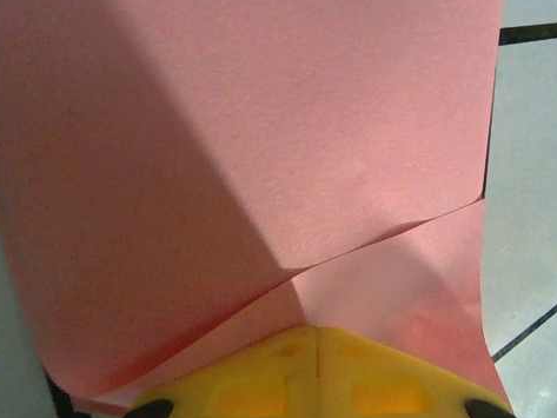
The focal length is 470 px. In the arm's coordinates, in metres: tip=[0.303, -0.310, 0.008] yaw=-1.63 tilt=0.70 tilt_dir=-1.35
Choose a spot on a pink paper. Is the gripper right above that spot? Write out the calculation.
Pink paper: at (216, 92)
Where the gripper would land: (308, 348)
Offset right in the image ≈ -0.018 m
Offset up in the image ≈ 0.052 m
Image right, in the arm's axes = (cos(yaw), sin(yaw)) = (cos(-1.63), sin(-1.63)) = (-0.059, -0.998)
Image up, in the arm's axes = (-sin(yaw), cos(yaw)) = (0.998, -0.059)
Move = offset right · image right + offset up · image up = -0.018 · (-0.059, -0.998) + 0.052 · (0.998, -0.059) = (0.053, 0.015) m
New position = tip + move = (0.303, -0.310) + (0.053, 0.015) = (0.356, -0.295) m
Distance to move = √(0.053² + 0.015²) = 0.055 m
Lined up (within 0.02 m)? 0.055 ≥ 0.02, so no
